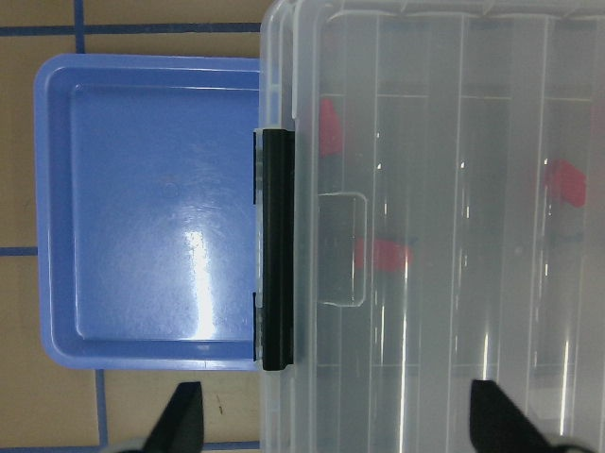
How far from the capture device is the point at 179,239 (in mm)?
489

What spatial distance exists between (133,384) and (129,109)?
1.019 feet

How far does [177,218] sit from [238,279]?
0.318ft

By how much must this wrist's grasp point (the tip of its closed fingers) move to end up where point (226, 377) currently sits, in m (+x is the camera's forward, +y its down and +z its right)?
(0.342, 0.115, -0.104)

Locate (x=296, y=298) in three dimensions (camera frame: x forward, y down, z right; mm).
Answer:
(329, 55, -8)

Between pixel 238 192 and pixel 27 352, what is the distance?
0.994 feet

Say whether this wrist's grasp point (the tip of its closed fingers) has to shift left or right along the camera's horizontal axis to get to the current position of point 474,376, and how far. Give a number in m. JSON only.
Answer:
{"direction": "right", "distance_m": 0.120}

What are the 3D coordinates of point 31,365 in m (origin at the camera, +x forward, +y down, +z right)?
(0.498, 0.160, -0.314)

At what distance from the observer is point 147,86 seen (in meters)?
0.475

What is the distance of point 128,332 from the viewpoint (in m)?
0.496

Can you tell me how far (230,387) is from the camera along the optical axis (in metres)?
0.504

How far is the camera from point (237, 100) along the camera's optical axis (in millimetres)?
479

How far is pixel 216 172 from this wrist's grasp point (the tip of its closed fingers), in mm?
363

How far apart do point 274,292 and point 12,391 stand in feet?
1.278

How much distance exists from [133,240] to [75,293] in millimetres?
90

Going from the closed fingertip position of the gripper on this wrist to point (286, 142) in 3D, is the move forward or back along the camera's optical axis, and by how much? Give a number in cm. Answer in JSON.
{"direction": "forward", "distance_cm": 15.6}

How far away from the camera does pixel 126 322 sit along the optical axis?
49.5 centimetres

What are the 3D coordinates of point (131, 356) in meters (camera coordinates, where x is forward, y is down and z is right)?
(0.479, 0.143, -0.191)

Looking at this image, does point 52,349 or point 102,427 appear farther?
point 102,427

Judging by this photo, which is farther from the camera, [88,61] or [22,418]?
[22,418]

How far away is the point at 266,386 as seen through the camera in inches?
13.09

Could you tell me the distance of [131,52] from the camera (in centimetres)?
47.5

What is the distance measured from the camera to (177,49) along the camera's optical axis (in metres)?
0.475

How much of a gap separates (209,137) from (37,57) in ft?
0.675

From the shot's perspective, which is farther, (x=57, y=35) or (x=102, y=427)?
(x=102, y=427)
